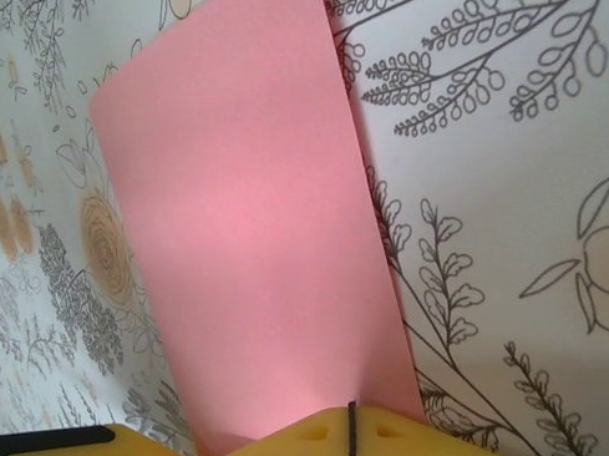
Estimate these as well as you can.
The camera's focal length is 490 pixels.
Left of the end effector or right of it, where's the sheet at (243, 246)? Left
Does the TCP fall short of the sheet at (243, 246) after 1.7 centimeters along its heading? Yes
